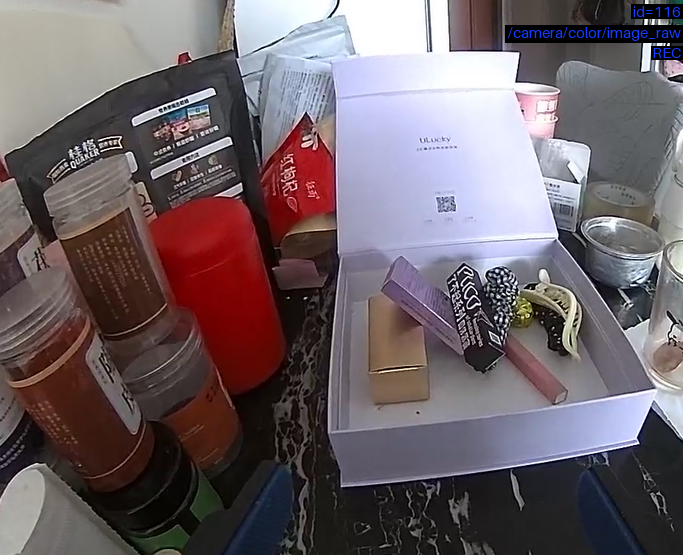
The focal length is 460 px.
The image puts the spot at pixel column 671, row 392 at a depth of 291 mm.
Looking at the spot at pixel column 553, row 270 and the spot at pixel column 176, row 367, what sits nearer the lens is the spot at pixel column 176, row 367.
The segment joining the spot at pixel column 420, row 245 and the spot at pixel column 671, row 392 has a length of 270 mm.
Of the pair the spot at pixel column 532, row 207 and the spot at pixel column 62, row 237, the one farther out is the spot at pixel column 532, row 207.
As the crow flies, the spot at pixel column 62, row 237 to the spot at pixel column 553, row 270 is 430 mm.
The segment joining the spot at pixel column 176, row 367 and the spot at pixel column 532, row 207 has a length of 366 mm.
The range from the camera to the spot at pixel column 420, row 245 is 436 mm.
